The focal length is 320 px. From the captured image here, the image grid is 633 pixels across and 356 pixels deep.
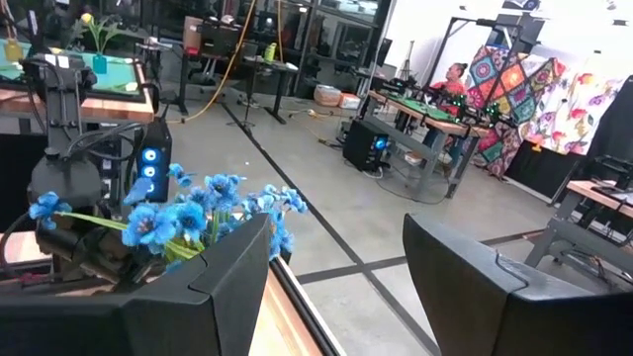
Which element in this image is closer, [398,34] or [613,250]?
[613,250]

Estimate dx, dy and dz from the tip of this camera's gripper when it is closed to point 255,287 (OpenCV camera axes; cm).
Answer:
(-2.6, 1.1, -2.4)

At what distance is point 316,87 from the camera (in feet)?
18.00

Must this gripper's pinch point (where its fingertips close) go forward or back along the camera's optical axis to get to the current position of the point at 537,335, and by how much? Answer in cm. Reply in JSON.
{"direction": "back", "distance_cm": 5.7}

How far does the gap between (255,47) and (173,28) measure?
3.126 ft

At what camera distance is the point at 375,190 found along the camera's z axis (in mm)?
3299

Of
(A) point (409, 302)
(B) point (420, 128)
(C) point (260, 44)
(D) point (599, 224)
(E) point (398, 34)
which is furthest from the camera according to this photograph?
(E) point (398, 34)

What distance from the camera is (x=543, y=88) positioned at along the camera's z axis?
405.2cm

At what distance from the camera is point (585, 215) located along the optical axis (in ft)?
7.57

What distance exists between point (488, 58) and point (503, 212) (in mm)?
1959

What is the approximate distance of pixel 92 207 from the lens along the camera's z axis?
0.37 meters

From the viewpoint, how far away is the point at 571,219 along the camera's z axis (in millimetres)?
2341

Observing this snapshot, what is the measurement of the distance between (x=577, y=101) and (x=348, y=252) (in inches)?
145.16

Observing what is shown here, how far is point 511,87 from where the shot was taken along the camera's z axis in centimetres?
425.3

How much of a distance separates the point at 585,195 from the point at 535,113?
99.30 inches

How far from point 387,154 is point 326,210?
4.540 feet

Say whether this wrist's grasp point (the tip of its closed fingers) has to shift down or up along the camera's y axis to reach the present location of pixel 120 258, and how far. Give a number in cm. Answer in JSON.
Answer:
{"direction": "down", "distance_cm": 8.1}

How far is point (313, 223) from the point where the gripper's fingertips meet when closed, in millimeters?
2376

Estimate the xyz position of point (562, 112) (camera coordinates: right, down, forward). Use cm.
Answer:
(311.7, -78.3, 400.3)

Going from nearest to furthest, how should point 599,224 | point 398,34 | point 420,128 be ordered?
1. point 599,224
2. point 420,128
3. point 398,34

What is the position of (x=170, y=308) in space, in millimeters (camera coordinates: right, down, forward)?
(-20, 19, 45)

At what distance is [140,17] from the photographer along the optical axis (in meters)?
2.70

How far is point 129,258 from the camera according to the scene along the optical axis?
37.8 centimetres

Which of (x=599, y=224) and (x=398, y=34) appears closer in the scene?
(x=599, y=224)

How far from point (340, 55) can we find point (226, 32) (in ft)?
7.19

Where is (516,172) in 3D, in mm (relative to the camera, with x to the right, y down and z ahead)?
(2857, -25, 4513)

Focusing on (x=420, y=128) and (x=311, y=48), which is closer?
(x=420, y=128)
